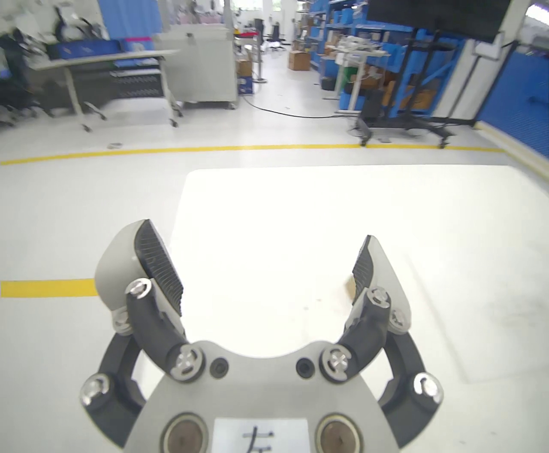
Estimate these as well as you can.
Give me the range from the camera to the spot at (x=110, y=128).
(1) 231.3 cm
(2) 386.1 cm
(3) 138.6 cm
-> (1)
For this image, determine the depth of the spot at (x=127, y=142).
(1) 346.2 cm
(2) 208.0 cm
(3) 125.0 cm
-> (2)
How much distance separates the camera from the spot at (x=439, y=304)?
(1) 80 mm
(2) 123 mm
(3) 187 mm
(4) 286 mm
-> (4)
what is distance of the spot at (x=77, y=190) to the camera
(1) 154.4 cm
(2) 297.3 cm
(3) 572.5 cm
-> (1)
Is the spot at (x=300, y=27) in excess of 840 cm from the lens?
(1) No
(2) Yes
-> (1)
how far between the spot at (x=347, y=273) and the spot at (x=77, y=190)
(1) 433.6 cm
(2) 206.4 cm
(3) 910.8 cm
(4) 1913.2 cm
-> (2)
